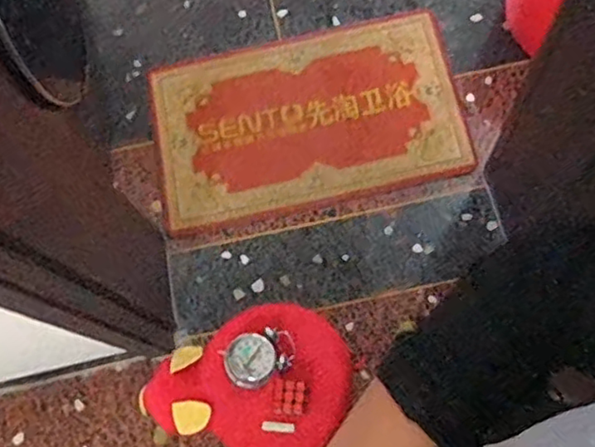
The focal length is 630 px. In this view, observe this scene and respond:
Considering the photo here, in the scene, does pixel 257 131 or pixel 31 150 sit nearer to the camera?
pixel 31 150

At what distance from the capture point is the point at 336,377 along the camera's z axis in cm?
112.4

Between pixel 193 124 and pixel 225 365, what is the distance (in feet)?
2.191

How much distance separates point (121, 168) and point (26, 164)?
0.225m

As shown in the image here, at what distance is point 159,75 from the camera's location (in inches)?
60.82

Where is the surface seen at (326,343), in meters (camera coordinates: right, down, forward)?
(0.054, 0.221, 1.152)

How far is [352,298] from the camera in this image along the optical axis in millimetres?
1373

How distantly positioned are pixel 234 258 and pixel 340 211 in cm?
26.5

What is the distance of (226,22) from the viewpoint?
1594 mm

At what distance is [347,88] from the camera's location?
59.85 inches

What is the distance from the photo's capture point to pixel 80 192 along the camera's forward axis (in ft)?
4.432

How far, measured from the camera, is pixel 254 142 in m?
1.480

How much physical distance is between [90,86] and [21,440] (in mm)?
793

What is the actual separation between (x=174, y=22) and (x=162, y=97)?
0.703 feet

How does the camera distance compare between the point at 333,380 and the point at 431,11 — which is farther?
the point at 431,11

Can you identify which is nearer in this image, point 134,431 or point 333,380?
point 333,380

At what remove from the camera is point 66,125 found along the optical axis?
139.1 cm

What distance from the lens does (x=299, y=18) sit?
1587mm

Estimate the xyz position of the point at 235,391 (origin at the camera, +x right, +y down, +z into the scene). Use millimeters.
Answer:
(-107, 289, 1079)

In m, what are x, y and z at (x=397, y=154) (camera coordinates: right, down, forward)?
(0.231, -0.161, 1.445)

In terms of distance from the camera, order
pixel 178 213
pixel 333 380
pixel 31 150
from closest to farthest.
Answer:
1. pixel 333 380
2. pixel 31 150
3. pixel 178 213

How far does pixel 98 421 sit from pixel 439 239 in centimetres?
82.9

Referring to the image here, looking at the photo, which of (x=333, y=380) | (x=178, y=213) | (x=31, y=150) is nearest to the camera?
(x=333, y=380)
